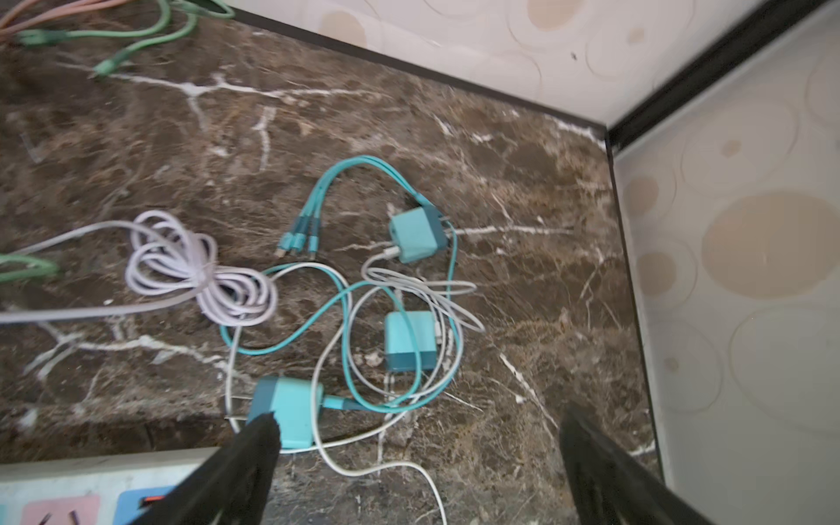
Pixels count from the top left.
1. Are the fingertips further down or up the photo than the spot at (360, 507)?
up
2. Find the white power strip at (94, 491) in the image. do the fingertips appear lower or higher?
higher
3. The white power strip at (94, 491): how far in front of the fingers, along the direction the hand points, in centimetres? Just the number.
3.0
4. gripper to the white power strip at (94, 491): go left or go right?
left
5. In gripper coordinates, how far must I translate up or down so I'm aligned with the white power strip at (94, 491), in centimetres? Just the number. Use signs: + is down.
9.4
